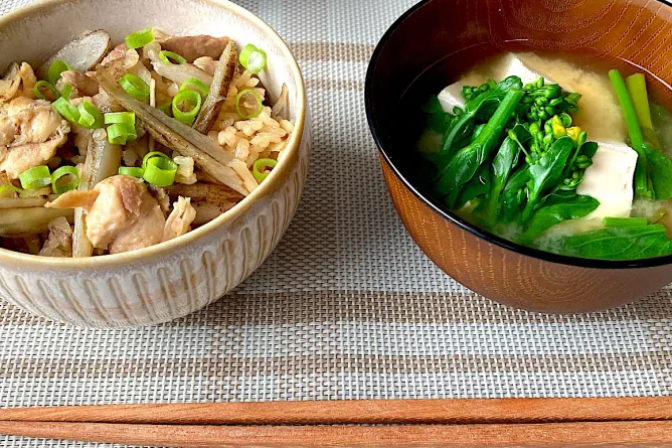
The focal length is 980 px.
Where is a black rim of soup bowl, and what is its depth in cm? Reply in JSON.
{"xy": [543, 253], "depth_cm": 25.9}
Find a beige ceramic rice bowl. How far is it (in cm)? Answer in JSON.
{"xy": [132, 271], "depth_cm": 26.1}
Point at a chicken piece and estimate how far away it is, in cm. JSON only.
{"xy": [118, 213], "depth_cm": 27.1}
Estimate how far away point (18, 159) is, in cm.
29.1
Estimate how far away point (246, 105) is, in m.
0.315
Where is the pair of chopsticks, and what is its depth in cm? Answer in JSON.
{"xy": [371, 426], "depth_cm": 28.5}
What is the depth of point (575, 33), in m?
0.345
